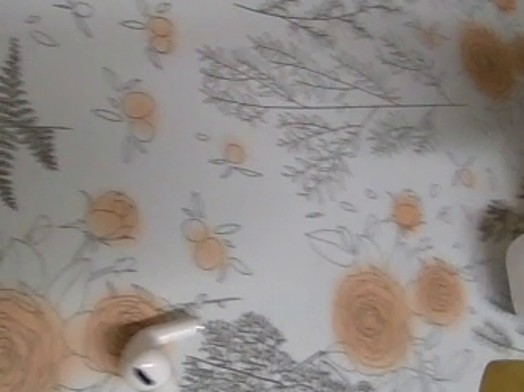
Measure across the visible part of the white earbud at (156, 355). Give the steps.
True size ~ 2.6 cm
Edges: (142, 391), (171, 320)
Apparent size = sqrt((171 - 142)**2 + (391 - 320)**2) = 77 px
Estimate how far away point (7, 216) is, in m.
0.196
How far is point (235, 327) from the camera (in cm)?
22.1
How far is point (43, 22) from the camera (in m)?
0.222
